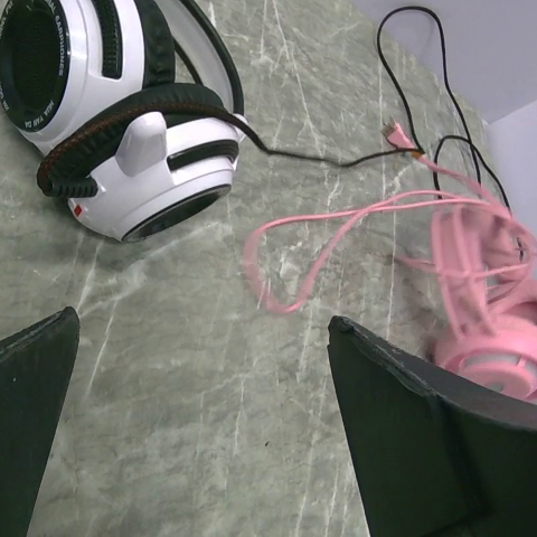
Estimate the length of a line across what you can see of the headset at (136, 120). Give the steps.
Physical span ≈ 11.9 cm
Edges: (11, 120), (245, 120)
Span in pixels = 245 - 11 = 234 px
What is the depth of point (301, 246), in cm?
38.0
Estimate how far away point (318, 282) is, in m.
0.380
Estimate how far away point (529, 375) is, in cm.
37.2
